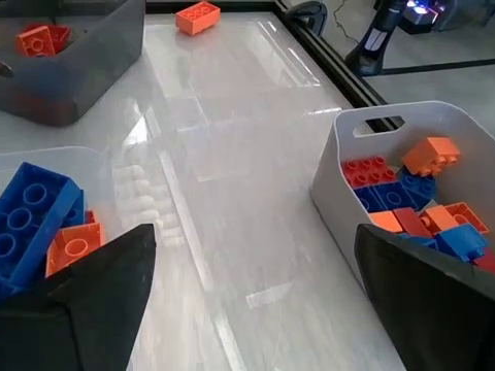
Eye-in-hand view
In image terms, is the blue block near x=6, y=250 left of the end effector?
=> yes
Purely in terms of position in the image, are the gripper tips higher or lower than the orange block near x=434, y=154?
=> lower
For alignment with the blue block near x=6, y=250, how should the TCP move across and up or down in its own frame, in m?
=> left 0.131 m, down 0.044 m
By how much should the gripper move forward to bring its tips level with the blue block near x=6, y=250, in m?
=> 0.066 m
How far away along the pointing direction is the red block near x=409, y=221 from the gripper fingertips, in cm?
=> 15.0 cm
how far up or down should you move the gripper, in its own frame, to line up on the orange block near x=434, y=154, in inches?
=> down 0.8 in
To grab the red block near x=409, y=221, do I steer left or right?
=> right
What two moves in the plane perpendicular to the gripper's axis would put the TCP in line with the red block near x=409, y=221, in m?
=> right 0.143 m, down 0.066 m
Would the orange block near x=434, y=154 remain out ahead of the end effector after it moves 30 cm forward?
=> no
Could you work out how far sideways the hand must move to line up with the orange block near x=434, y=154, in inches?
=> right 7.0 in
